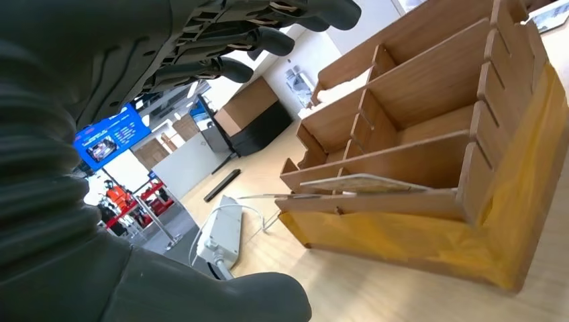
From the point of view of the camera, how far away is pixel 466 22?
0.220 m

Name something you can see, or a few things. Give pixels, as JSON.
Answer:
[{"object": "thin card", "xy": [366, 182]}, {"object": "organiser", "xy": [429, 221]}]
